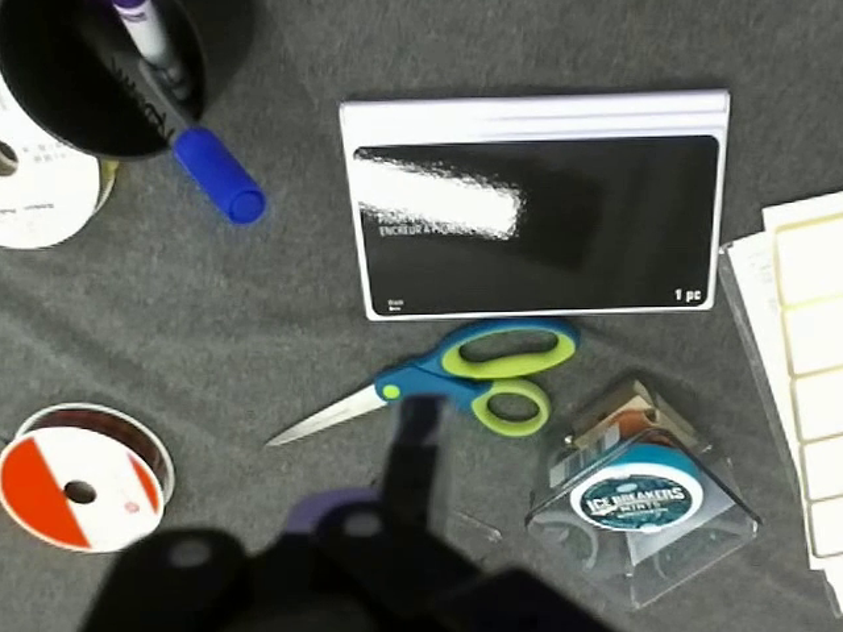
If a curtain were drawn across the photo starting from the right edge, would the squat black mug be hidden before the centre is? Answer: no
Which way should the squat black mug slide to reach the farther side edge of the photo, left or right? Answer: right
